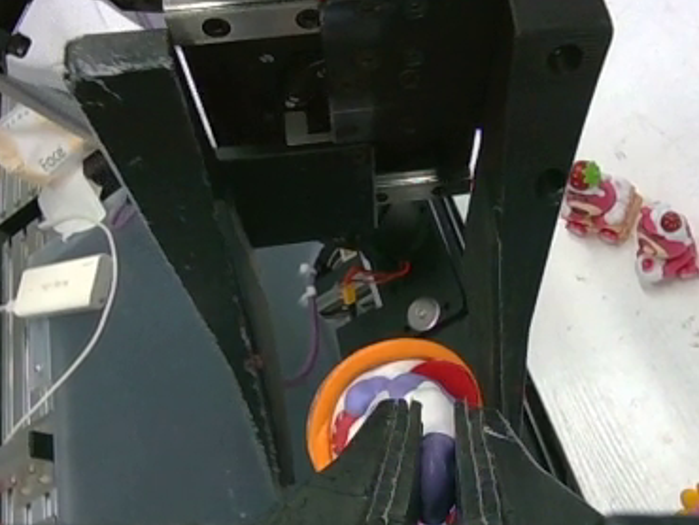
So how far away from us is pixel <352, 119> in this picture?
=> 184 mm, roughly.
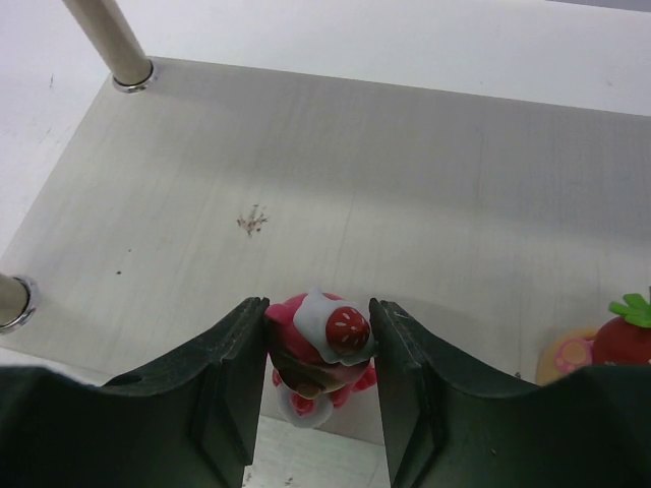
So how far away from us is pixel <432, 356> in this picture?
=> 88 mm, roughly.
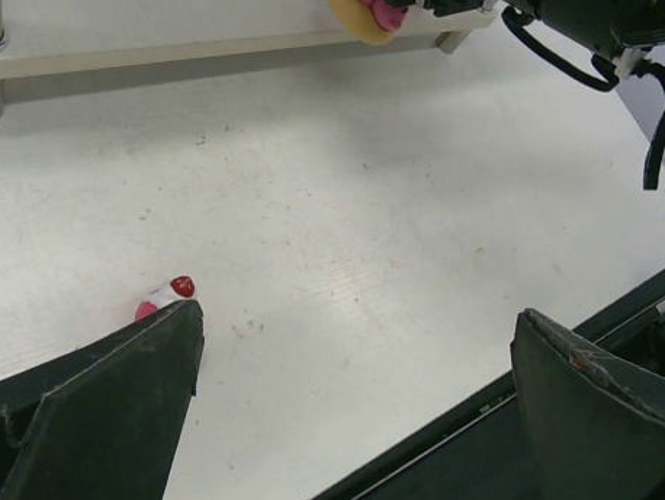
So how far away from us is pixel <610, 397> in this picture?
=> 85 mm, roughly.
